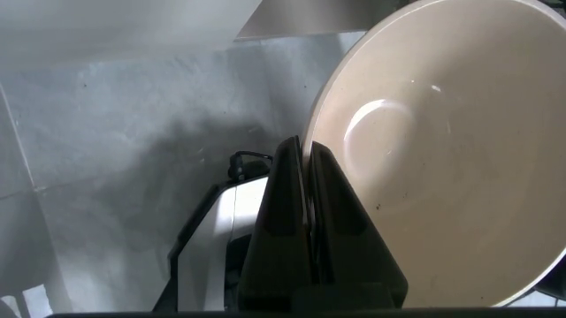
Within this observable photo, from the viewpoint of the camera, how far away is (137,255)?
703 millimetres

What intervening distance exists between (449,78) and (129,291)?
0.821 m

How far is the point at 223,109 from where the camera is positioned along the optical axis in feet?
2.358

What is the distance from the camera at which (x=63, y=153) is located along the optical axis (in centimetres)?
60.2

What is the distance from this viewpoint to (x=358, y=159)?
0.536 feet

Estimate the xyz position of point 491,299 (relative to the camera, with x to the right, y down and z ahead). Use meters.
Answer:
(0.103, 0.067, 0.139)

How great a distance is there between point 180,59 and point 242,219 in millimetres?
401

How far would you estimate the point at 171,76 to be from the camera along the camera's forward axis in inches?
26.02

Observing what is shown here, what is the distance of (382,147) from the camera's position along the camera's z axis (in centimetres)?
16.5

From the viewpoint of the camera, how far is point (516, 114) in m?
0.145

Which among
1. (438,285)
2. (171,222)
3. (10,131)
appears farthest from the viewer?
(171,222)

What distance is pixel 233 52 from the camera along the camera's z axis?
27.78 inches

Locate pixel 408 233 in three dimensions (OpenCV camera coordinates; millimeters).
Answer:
(72, 41, 165)

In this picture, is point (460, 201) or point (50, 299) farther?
point (50, 299)

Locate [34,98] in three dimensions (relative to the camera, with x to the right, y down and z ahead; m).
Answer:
(-0.500, -0.129, 0.567)

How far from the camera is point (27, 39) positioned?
1.129 feet

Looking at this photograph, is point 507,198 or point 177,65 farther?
point 177,65

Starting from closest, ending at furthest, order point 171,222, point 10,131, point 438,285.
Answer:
point 438,285 → point 10,131 → point 171,222

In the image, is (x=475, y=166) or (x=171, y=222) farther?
(x=171, y=222)

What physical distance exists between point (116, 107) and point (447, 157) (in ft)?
2.183

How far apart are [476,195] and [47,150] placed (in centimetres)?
74.0

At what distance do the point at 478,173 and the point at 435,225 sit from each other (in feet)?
0.124

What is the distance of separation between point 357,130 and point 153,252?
0.710 metres
